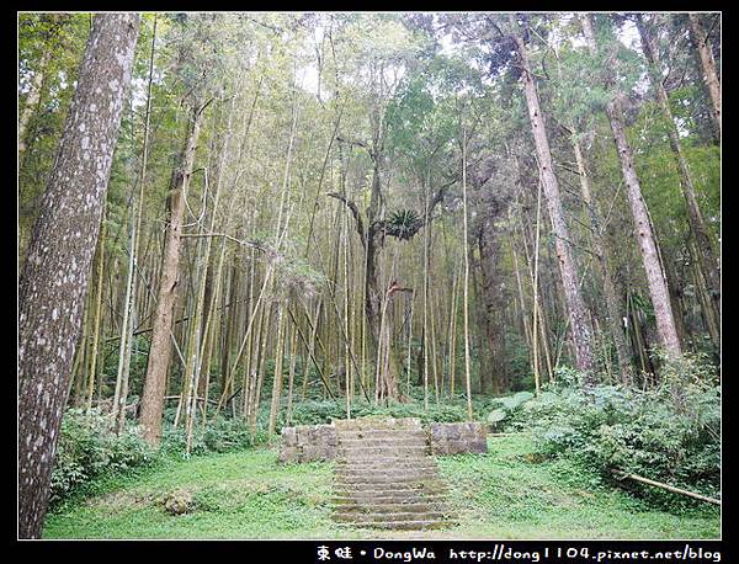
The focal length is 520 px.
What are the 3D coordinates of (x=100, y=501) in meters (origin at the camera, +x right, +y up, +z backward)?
(-2.73, -2.23, -5.23)

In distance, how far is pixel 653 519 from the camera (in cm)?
461

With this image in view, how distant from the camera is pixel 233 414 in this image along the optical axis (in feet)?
29.7

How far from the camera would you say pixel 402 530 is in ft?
14.9

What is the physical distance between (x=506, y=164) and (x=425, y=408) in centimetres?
554

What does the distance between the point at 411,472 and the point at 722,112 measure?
4529 millimetres

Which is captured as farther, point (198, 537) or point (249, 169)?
point (249, 169)

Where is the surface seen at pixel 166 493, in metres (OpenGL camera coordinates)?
(-2.03, -2.12, -5.17)

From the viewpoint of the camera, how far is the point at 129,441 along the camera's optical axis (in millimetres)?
6121

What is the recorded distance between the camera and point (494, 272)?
1336 cm

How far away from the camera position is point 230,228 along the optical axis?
27.6 feet

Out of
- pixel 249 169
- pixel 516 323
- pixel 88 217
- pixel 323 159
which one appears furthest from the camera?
pixel 516 323

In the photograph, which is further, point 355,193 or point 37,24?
point 355,193

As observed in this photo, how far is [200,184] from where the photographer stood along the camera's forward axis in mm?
9281

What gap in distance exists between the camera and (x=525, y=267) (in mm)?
15555

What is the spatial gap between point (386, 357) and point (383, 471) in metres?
4.88

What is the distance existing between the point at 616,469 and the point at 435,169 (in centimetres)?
739

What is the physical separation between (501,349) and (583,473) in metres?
8.28

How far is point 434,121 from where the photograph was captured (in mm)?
10938

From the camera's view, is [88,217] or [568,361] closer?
[88,217]

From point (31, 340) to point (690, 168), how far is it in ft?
35.3

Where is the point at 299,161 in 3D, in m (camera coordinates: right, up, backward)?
(-1.28, 2.20, -9.46)

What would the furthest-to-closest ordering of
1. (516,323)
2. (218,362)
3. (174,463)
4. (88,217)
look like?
(516,323) → (218,362) → (174,463) → (88,217)
